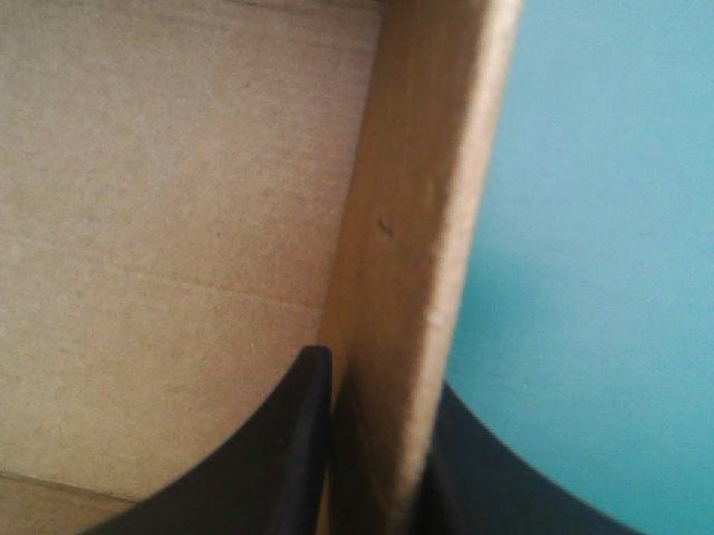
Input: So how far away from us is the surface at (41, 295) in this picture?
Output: about 0.180 meters
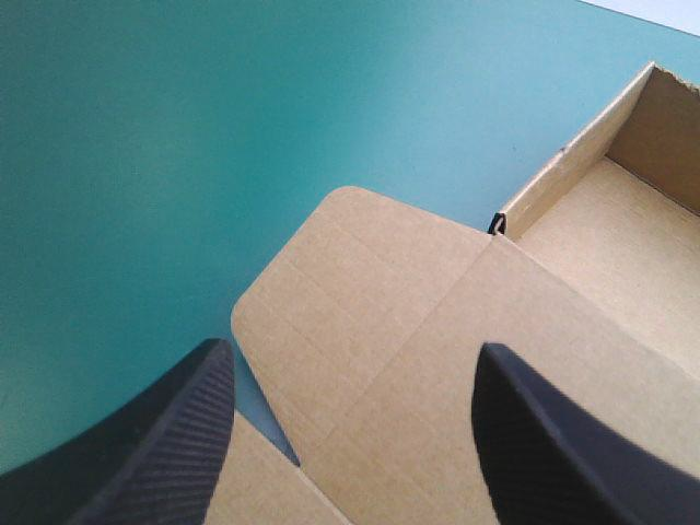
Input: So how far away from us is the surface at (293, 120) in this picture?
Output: about 0.476 meters
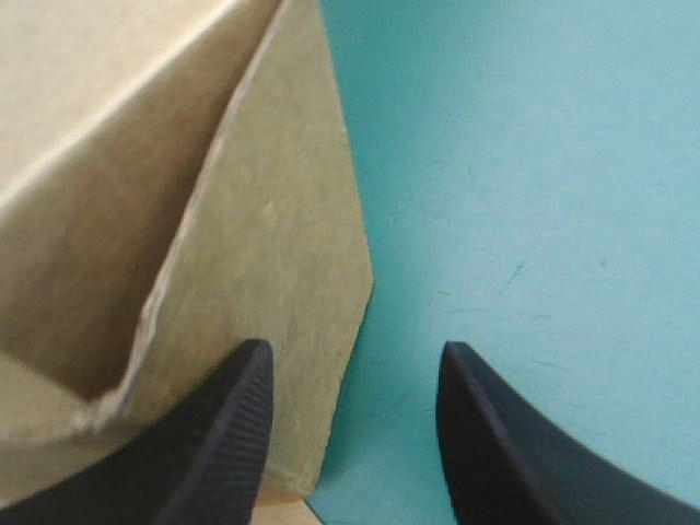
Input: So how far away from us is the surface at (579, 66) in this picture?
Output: about 0.276 meters
